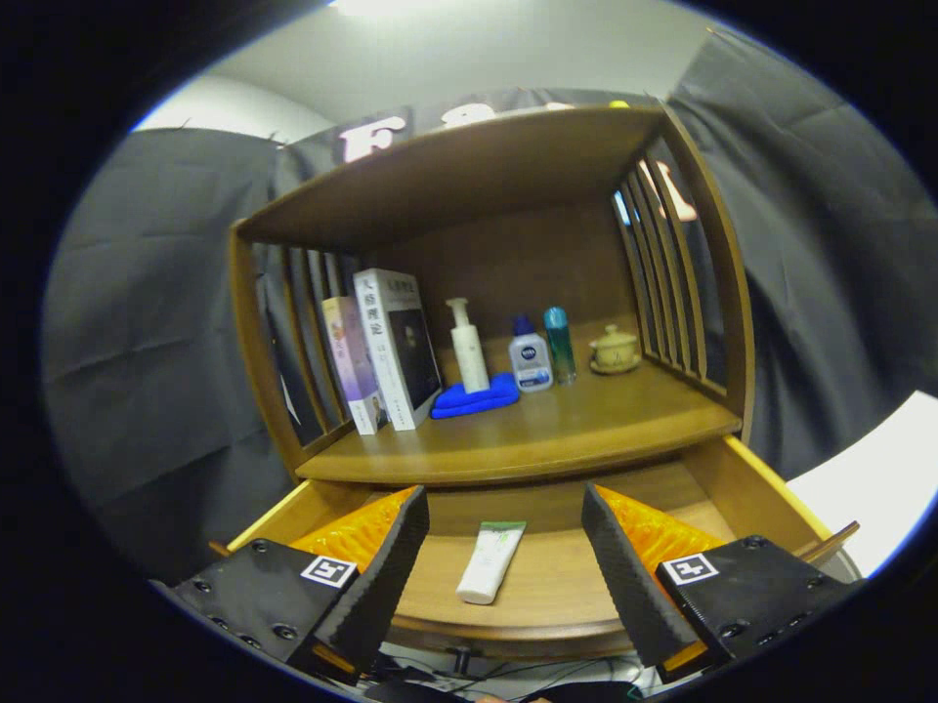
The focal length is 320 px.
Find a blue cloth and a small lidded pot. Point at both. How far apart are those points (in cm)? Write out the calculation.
Blue cloth: pixel (475, 399), depth ≈ 47.2 cm
Small lidded pot: pixel (615, 351), depth ≈ 49.2 cm
Difference across the image ≈ 23.5 cm
Depth difference = 49.2 - 47.2 = 2.0 cm
Straight-line distance = √(difference across the image² + depth difference²) = √(23.5² + 2.0²) = 23.6 cm
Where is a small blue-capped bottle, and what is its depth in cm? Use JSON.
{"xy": [531, 358], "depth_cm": 50.4}
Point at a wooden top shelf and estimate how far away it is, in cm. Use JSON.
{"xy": [463, 170], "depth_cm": 33.5}
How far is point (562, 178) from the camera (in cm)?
41.1
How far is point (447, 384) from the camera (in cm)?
63.0
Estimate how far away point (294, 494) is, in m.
0.30
